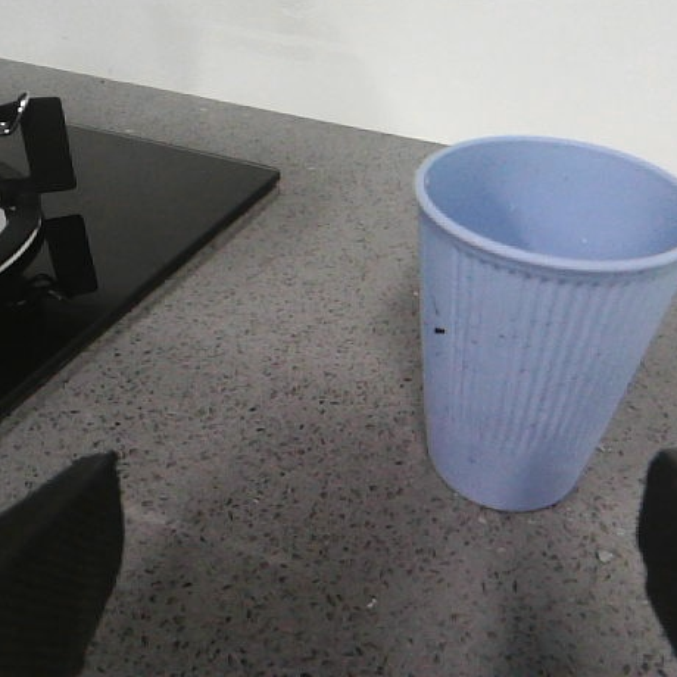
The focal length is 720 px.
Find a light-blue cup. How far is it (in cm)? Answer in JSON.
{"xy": [559, 324], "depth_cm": 18.3}
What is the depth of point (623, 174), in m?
0.231
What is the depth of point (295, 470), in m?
0.256
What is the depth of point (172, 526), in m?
0.234
